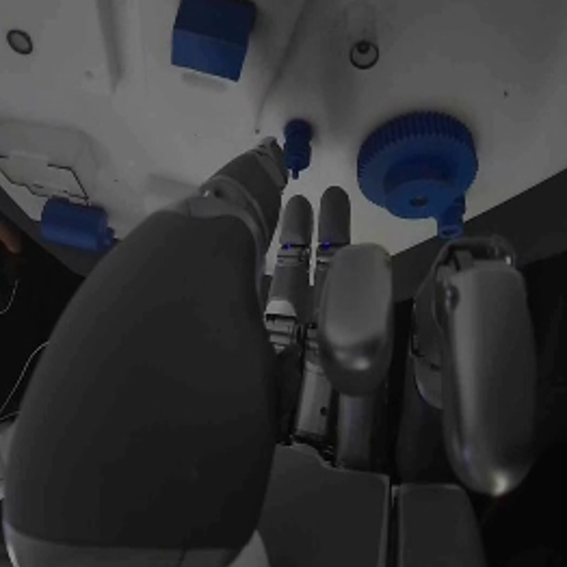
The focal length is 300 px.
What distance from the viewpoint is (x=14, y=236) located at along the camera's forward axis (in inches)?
34.08

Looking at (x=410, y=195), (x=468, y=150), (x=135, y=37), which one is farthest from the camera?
(x=410, y=195)

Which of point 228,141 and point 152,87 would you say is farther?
point 228,141

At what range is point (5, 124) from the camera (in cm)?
11.8

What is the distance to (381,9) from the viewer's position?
0.261 ft

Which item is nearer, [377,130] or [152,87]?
[152,87]

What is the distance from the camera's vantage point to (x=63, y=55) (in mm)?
81

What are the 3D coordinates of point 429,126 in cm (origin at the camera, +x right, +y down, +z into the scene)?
(6.6, -5.3, 11.5)

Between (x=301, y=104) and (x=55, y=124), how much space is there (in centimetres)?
14.2

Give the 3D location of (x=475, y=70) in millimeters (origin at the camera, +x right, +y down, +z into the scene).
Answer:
(78, -64, 92)

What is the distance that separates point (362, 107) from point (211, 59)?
75mm

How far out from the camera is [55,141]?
13.0cm

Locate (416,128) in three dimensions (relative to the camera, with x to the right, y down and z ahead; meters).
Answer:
(0.060, -0.053, 0.117)

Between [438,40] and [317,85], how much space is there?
0.169ft

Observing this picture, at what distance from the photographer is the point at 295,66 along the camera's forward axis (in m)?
0.106

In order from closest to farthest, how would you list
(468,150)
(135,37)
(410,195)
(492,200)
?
(135,37)
(468,150)
(410,195)
(492,200)

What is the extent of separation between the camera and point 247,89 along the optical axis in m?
0.108

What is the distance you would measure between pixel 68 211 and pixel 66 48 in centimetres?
16.9

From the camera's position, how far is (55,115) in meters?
0.122

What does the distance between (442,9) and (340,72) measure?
45mm

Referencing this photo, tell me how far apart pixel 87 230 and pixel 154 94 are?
163mm

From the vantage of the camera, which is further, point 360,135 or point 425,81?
point 360,135

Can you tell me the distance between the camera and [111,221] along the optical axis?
255 millimetres
